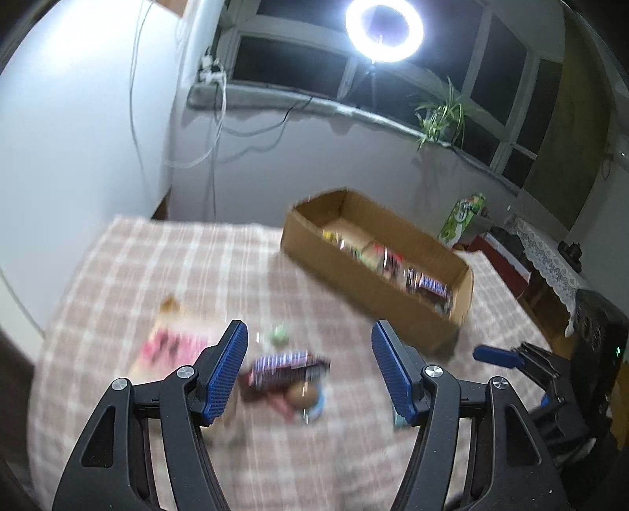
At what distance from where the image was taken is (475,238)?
811 millimetres

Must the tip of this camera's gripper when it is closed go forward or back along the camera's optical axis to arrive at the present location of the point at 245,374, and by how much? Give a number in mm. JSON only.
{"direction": "forward", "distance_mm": 62}

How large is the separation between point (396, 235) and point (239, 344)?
0.355m

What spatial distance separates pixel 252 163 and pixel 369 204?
43.5 cm

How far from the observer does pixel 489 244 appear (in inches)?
30.01

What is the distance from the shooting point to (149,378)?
0.136 m

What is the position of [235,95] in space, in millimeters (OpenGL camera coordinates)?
(-202, 452, -525)

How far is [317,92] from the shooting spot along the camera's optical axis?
1.197 meters

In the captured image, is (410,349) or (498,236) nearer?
(410,349)

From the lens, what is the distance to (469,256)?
495mm

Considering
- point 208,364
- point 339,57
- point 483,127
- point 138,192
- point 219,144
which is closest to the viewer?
point 208,364

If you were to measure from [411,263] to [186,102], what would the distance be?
68.1 centimetres

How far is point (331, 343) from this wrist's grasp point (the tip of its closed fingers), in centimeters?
12.8

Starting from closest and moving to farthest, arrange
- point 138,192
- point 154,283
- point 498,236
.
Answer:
point 154,283
point 138,192
point 498,236

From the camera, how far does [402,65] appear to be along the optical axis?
106.3 cm

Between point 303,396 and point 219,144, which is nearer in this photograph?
point 303,396

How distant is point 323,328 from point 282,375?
8.7cm

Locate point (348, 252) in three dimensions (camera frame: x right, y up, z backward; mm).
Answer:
(43, 10, -264)

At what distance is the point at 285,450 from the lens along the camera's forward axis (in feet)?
0.491

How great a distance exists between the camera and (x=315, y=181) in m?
0.754

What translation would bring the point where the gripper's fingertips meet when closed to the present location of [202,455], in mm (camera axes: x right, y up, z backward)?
(-27, -14, 89)

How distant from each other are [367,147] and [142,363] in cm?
78.3

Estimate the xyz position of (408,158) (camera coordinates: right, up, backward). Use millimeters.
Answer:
(348, 361, -747)

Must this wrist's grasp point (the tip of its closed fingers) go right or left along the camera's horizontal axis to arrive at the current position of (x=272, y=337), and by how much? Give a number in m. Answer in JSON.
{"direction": "left", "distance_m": 0.037}

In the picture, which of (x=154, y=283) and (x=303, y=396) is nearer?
(x=303, y=396)

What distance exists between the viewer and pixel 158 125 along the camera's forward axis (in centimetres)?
43.4

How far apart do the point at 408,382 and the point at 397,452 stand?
167 millimetres
